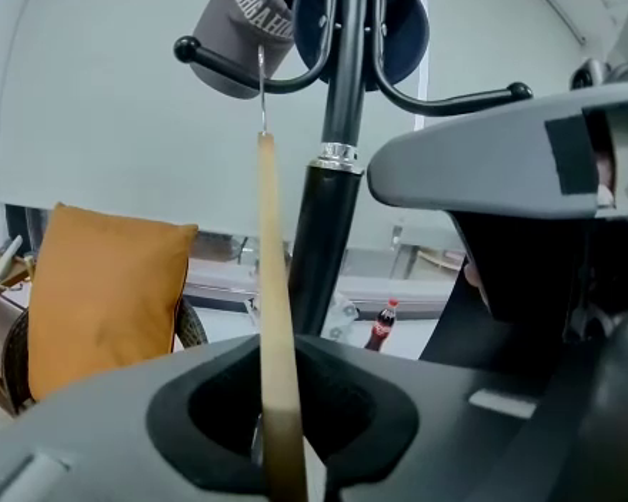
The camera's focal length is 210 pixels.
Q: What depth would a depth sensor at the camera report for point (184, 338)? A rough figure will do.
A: ~416 mm
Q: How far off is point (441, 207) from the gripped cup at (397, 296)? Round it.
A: no gripped cup in view
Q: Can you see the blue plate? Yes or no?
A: no
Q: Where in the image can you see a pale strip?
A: (270, 297)
